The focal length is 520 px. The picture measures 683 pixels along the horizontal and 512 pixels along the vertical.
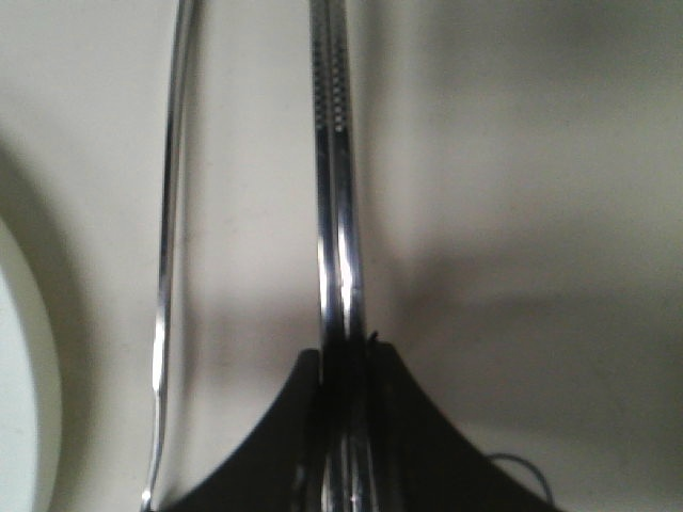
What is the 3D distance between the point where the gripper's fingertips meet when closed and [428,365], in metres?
0.027

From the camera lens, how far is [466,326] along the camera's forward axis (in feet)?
0.433

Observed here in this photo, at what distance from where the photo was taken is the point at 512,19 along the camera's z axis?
125 millimetres

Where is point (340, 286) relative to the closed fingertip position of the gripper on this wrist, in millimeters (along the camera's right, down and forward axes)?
(-2, -22, 4)

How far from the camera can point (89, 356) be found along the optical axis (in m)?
0.151

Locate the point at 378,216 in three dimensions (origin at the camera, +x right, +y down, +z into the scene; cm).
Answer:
(1.0, -0.7, 13.4)

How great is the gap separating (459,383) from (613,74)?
82 millimetres

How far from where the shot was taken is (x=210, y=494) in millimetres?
65

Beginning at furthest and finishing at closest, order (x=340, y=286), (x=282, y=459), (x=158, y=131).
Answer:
(x=158, y=131), (x=340, y=286), (x=282, y=459)

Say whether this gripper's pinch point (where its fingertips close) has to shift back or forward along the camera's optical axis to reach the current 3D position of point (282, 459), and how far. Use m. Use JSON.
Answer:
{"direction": "back", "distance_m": 0.043}

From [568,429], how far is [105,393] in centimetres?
12.4

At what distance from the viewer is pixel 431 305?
13.3 cm

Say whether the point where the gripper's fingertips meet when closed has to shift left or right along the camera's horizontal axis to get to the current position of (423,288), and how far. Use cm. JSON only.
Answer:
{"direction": "right", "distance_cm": 1.9}

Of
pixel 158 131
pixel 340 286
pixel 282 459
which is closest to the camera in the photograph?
pixel 282 459

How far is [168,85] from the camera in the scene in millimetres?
142

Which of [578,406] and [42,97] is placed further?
[42,97]

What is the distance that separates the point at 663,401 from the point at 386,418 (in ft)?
0.263

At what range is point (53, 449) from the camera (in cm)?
14.5

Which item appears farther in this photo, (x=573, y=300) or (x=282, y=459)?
(x=573, y=300)

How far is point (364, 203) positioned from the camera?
13.5 cm

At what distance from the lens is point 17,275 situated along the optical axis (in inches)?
5.51

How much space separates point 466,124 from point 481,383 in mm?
64

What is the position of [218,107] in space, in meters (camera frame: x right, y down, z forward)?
(-0.032, -0.036, 0.140)

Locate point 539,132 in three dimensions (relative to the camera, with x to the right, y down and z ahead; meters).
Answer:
(0.048, -0.026, 0.126)

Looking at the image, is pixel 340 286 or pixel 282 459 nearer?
pixel 282 459

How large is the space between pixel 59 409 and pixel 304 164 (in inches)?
3.77

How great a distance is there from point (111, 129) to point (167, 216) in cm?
2.9
